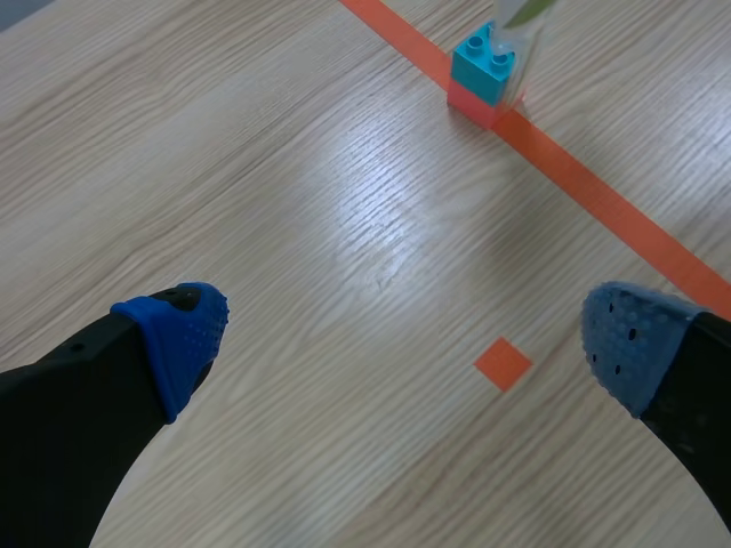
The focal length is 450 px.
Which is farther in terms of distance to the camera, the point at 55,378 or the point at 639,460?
the point at 639,460

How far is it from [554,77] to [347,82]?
4.87 inches

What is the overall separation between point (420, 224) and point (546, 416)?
112 mm

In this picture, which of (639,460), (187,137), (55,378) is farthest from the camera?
(187,137)

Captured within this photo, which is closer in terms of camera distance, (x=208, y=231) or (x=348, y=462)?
(x=348, y=462)

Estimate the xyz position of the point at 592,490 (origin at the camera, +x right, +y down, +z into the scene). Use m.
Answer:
(0.097, 0.090, 0.193)

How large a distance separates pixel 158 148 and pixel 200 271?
0.089 meters

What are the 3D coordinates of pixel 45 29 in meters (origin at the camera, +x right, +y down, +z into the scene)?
(-0.229, -0.180, 0.314)

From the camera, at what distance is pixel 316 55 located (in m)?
0.284

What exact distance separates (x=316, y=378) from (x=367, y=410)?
2.9cm

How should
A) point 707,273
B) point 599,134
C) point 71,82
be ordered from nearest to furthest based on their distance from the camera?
point 707,273
point 599,134
point 71,82

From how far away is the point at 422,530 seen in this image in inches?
7.60

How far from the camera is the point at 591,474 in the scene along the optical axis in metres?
0.195

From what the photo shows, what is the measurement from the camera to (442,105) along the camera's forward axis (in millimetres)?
263

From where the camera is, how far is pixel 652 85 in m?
0.258

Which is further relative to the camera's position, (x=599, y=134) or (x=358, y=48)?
(x=358, y=48)

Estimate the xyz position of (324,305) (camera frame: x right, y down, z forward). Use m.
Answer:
(-0.023, 0.011, 0.229)

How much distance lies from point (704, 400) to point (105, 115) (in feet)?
1.085

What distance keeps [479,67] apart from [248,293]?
0.164 m

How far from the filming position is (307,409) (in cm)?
21.3

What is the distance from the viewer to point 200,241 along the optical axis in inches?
9.72

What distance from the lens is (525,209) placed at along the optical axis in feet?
0.781

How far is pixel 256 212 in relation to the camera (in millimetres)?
250
